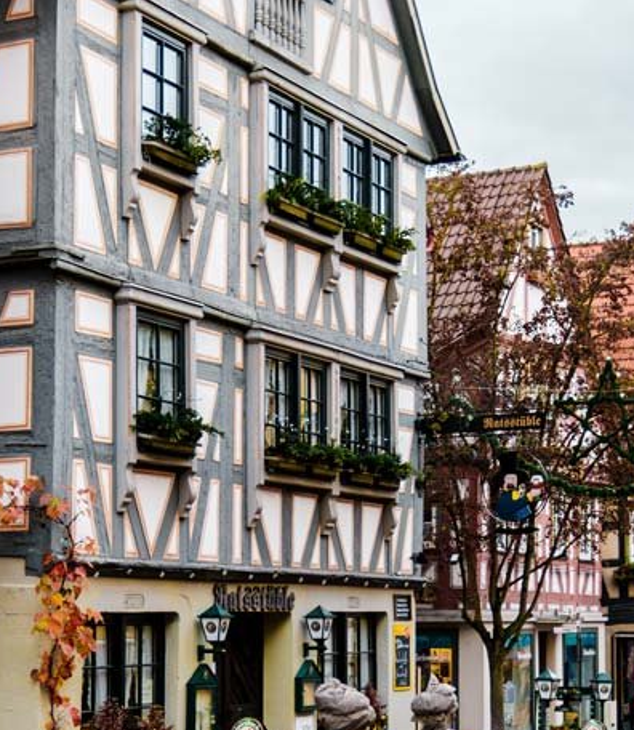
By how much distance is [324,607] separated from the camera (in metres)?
24.9

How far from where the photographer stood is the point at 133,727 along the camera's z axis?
20.3 m

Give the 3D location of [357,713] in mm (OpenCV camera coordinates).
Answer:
(458, 3924, 23212)

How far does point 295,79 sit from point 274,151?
0.97m

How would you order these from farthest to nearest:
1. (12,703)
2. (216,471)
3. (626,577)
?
(626,577) > (216,471) > (12,703)

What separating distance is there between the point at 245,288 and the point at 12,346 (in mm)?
4244

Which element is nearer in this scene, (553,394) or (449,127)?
(449,127)

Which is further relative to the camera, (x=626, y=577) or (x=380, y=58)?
(x=626, y=577)

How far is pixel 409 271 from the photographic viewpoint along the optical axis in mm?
27836

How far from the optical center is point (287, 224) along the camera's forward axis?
78.8 ft

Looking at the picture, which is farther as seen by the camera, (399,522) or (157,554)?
(399,522)

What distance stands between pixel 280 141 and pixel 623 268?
45.8 ft

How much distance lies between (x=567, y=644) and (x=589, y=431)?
504 inches

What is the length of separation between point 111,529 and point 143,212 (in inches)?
131

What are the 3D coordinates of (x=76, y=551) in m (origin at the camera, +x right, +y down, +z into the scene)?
(-2.27, 1.75, 19.24)

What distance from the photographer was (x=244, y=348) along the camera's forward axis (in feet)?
76.5

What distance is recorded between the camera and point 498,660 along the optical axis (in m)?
35.8

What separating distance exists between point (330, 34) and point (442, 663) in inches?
728

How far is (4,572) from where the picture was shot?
1940 centimetres

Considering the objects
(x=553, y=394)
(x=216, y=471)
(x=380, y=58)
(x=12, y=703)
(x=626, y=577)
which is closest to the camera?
(x=12, y=703)

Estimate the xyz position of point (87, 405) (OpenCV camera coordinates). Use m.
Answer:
(-2.24, 0.40, 19.88)

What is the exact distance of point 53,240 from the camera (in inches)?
763

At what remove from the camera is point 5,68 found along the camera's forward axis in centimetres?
1989
